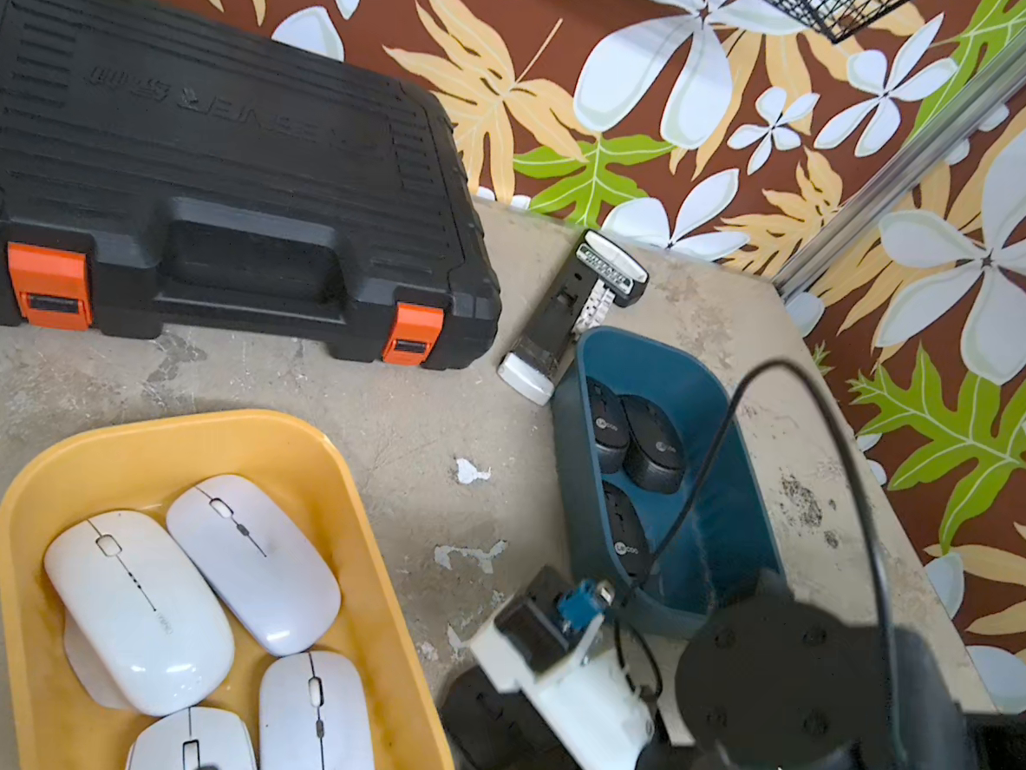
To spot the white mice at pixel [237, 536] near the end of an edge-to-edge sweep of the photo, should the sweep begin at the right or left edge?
right
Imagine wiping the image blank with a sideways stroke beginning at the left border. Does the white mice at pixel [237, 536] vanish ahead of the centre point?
yes
